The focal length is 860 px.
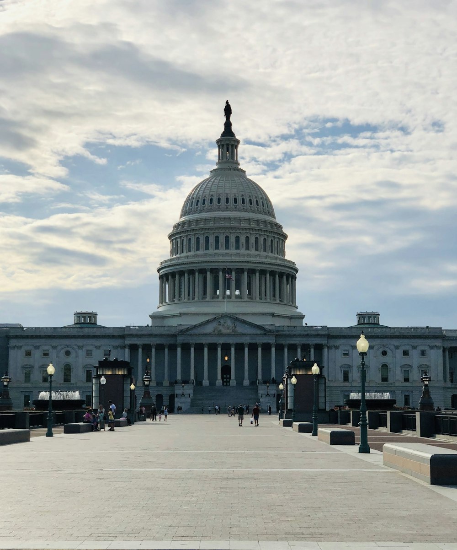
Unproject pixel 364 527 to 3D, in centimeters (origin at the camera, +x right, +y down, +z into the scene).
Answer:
(241, 445, 1512)

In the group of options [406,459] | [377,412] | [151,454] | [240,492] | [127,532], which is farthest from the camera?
[377,412]

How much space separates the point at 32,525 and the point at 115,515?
5.77ft

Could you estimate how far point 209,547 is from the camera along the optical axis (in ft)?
43.9

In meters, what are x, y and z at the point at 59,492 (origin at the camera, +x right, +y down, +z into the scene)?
(-3.89, 4.98, 19.66)

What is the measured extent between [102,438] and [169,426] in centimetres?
2393

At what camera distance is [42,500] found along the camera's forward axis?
18.3m

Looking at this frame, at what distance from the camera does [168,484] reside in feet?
69.3

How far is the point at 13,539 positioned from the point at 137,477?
9.13 metres

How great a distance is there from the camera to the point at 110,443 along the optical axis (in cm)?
3941

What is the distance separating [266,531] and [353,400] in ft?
218

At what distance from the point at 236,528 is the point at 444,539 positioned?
11.6 ft

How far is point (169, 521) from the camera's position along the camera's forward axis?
51.3ft

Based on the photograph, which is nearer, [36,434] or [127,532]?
[127,532]

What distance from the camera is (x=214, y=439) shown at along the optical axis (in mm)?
45344

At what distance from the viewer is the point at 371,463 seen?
27.9 m

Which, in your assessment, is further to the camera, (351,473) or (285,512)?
(351,473)

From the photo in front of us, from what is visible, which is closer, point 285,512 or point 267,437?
point 285,512

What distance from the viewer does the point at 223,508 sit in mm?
17250

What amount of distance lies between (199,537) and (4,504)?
5.33m

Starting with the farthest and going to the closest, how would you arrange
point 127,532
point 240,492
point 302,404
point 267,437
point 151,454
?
point 302,404 → point 267,437 → point 151,454 → point 240,492 → point 127,532

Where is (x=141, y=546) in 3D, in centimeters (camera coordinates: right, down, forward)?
(-136, 425, 1341)

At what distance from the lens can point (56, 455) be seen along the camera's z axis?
1228 inches
